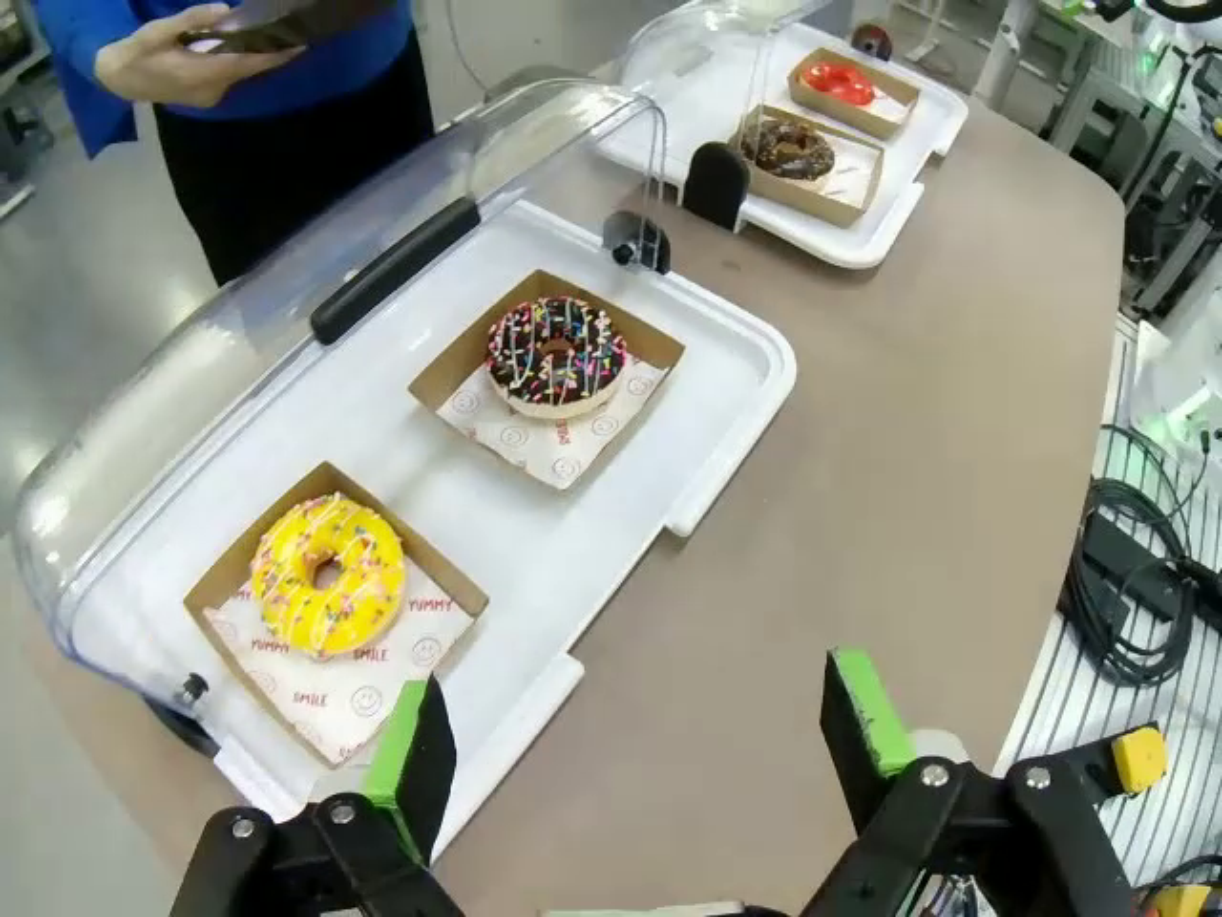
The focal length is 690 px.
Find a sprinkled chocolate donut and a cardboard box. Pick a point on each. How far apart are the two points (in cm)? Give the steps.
Sprinkled chocolate donut: at (558, 354), depth ≈ 44.8 cm
Cardboard box: at (905, 94), depth ≈ 72.1 cm
Offset across the image ≈ 56.2 cm
Depth offset = 72.1 - 44.8 = 27.3 cm
Distance = √(offset across the image² + depth offset²) = √(56.2² + 27.3²) = 62.5 cm
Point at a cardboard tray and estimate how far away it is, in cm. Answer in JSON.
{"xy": [226, 574], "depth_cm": 37.3}
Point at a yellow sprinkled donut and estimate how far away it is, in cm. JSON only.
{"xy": [325, 621], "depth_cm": 35.2}
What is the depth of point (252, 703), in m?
0.35
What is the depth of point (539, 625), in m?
0.39
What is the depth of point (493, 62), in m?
2.29
